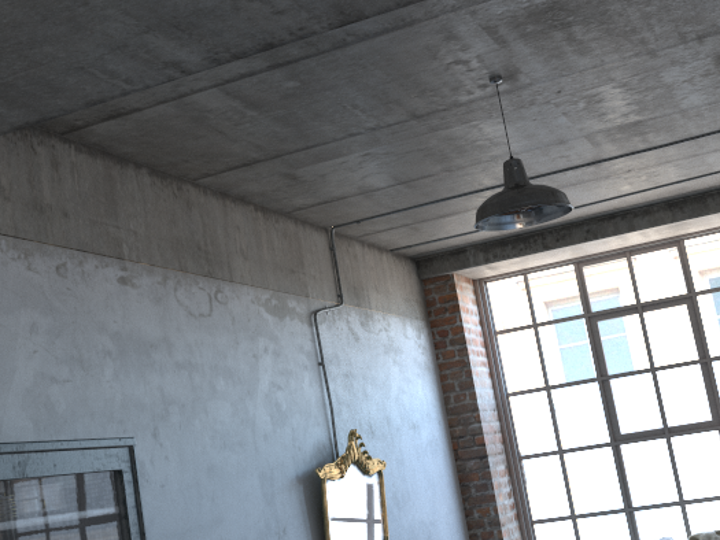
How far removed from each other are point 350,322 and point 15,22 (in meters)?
6.09

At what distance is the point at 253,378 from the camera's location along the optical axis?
7.51 m

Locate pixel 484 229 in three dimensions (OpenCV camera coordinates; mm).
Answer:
(642, -211, 6398)

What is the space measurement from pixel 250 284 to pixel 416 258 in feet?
12.4

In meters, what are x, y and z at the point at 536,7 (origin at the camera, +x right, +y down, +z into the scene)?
(0.78, -1.16, 5.46)

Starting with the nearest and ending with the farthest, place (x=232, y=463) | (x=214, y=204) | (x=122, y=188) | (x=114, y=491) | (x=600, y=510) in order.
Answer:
(x=114, y=491) < (x=122, y=188) < (x=232, y=463) < (x=214, y=204) < (x=600, y=510)

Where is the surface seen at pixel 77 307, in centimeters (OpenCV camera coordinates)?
(-137, 18, 581)

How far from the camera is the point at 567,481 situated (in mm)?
11525

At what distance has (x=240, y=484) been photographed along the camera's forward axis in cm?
704

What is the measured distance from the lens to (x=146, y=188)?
22.1 feet

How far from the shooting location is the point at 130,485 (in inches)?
190

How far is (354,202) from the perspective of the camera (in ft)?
28.3

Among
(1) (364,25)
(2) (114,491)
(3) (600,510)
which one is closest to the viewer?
(2) (114,491)

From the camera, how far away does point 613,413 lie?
11453 millimetres

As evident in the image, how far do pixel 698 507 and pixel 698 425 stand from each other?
72 cm

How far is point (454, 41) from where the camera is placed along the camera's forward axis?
5.70 metres

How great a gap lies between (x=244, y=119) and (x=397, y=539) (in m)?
4.20

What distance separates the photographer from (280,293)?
8200 mm

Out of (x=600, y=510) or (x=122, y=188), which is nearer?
(x=122, y=188)

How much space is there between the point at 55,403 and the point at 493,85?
111 inches

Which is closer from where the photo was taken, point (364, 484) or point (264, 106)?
point (264, 106)

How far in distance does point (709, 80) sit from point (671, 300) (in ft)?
14.9

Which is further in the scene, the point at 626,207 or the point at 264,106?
the point at 626,207
